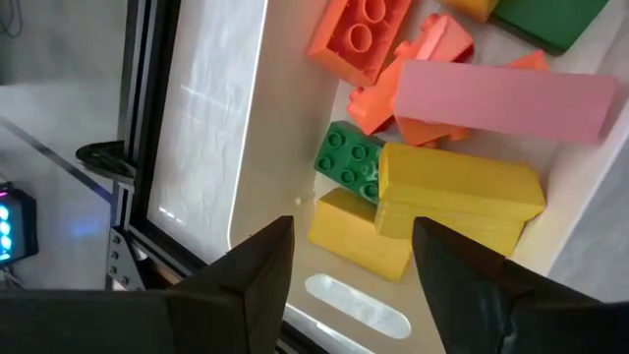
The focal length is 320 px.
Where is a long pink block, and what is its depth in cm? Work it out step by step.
Position in the image: (512, 101)
Opposite edges: (502, 132), (508, 68)
Apparent size = sqrt((508 - 502)^2 + (132 - 68)^2) = 64 px
Physical size ≈ 2.5 cm
Distance from the camera = focal length * physical size / apparent size = 320 * 2.5 / 64 = 12.5 cm
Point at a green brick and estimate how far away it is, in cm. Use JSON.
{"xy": [348, 156], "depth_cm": 19.0}
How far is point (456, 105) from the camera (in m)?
0.133
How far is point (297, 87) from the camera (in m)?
0.164
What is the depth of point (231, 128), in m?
0.254
